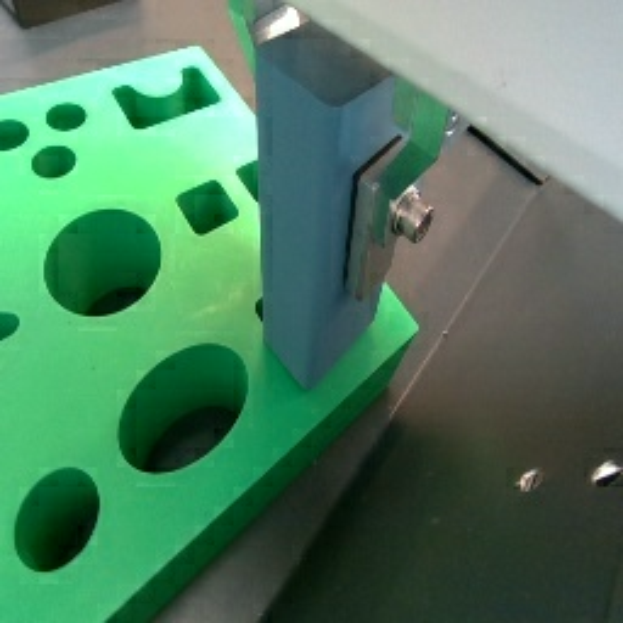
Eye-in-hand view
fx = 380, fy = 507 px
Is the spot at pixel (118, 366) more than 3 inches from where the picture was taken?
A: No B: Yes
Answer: B: Yes
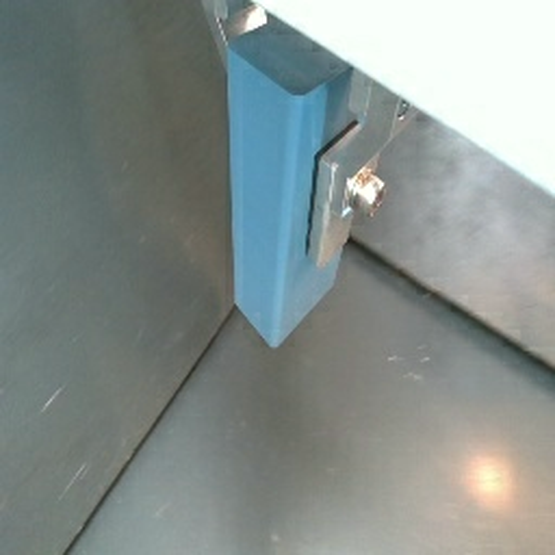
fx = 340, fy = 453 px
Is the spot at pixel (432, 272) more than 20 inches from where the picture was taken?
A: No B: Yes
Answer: A: No
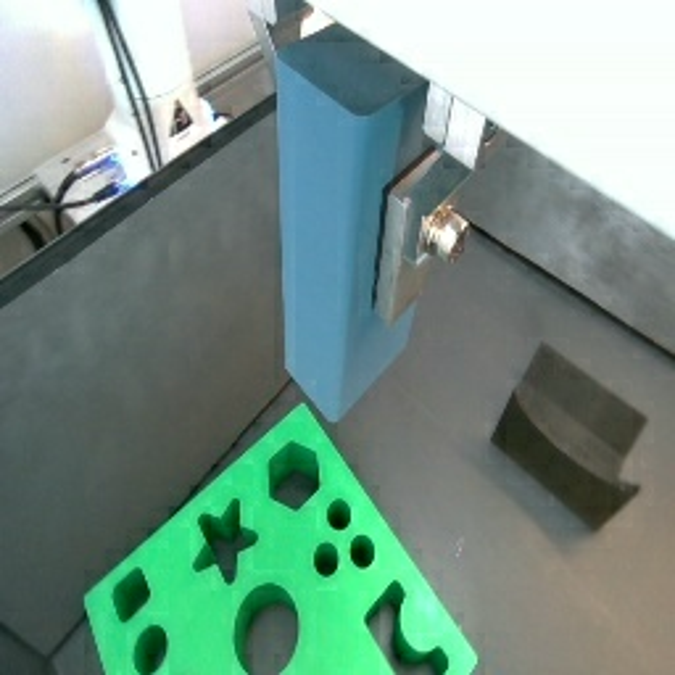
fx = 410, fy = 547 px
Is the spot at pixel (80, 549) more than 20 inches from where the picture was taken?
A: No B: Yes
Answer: A: No
